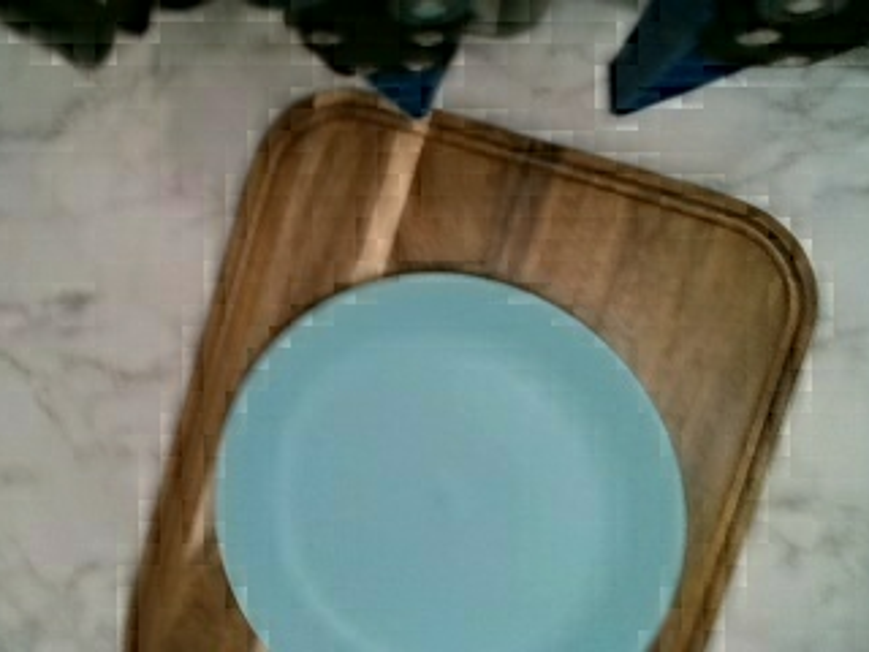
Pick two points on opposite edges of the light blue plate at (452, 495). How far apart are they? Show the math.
Physical size: about 24.4 cm
Edge pixels: (221, 463), (674, 463)
Size in the image = 674 - 221 = 453 px
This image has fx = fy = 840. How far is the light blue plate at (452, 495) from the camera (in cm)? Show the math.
Depth = focal length * physical size / size in the image = 840 * 24.4 / 453 = 45.2 cm
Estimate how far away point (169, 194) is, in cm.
50.2
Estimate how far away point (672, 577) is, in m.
0.440
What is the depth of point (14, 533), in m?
0.529
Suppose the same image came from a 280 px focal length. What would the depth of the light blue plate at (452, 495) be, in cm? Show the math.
Depth = focal length * physical size / size in the image = 280 * 24.4 / 453 = 15.1 cm
